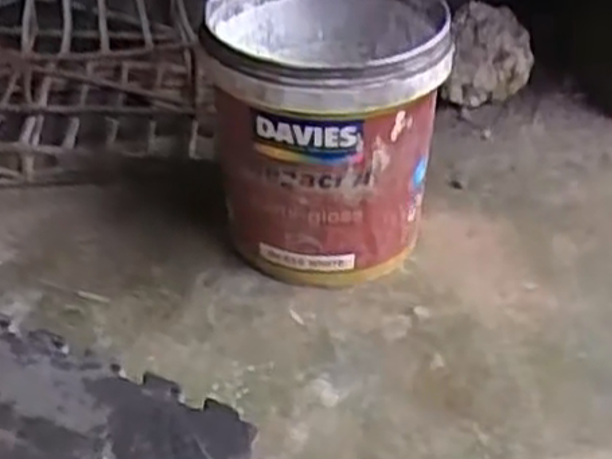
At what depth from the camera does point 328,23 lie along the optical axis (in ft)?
4.293

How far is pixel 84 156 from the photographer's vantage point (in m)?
1.416

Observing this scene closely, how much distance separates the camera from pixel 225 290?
4.023 feet

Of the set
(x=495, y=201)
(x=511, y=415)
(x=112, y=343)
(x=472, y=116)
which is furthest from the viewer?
(x=472, y=116)

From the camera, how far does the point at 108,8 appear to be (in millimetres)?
1744

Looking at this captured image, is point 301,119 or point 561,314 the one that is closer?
point 301,119

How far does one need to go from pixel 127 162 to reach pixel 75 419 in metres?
0.518

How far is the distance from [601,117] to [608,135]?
2.49 inches

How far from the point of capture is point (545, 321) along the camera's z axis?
116.4 cm

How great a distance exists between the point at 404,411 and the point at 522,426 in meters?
0.128

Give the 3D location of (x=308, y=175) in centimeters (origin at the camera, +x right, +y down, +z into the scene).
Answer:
(0.4, -6.2, 110.8)

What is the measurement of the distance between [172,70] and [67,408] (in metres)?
0.784

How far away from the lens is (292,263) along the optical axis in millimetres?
1202

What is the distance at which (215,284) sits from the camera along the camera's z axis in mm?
1231

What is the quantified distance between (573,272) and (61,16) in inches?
38.93

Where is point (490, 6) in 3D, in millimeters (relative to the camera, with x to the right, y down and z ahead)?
(333, -402, 1722)

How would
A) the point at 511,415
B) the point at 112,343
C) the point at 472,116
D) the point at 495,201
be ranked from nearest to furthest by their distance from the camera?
the point at 511,415, the point at 112,343, the point at 495,201, the point at 472,116

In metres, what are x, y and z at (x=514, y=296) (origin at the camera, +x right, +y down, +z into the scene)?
(0.264, 0.085, 1.201)

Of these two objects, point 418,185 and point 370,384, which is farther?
point 418,185

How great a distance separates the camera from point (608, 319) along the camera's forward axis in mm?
1169

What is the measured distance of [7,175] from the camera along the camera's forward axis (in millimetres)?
1421

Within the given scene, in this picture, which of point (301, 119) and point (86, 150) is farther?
point (86, 150)

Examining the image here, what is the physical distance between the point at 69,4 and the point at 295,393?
3.063 feet
